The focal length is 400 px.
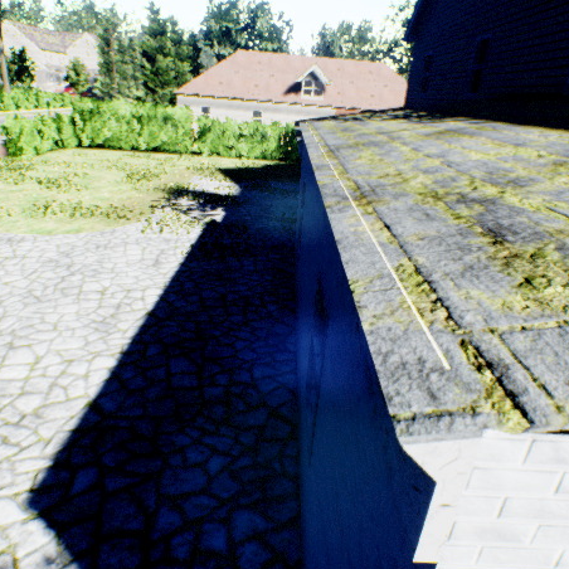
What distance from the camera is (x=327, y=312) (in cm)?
307

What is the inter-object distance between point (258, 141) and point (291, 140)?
2176 millimetres

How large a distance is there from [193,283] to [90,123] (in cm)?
2079

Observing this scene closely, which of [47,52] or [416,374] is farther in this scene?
[47,52]

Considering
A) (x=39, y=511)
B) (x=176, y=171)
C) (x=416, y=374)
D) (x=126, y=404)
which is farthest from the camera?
(x=176, y=171)

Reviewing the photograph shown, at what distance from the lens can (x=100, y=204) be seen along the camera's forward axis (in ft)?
47.3

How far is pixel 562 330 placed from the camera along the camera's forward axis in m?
1.02

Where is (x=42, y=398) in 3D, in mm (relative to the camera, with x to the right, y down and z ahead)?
(-3306, 1549, 5670)

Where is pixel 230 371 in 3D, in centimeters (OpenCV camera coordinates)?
(-83, 137, 643)

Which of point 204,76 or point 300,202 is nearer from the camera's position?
point 300,202

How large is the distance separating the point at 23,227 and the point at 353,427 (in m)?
12.8

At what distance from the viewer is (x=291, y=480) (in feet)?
15.5

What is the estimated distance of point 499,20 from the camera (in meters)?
10.4

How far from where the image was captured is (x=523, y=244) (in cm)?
152

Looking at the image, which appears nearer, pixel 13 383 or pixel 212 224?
pixel 13 383

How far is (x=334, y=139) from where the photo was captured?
5620 millimetres

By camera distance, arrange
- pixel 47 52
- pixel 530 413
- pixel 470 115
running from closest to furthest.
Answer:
pixel 530 413 → pixel 470 115 → pixel 47 52

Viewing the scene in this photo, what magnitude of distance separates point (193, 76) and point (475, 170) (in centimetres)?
5307

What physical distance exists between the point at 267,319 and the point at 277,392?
7.00ft

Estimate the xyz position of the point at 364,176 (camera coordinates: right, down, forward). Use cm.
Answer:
(61, -83, 303)

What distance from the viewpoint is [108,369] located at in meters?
6.31

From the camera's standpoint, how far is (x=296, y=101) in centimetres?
3768

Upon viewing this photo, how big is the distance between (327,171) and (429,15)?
55.2 ft
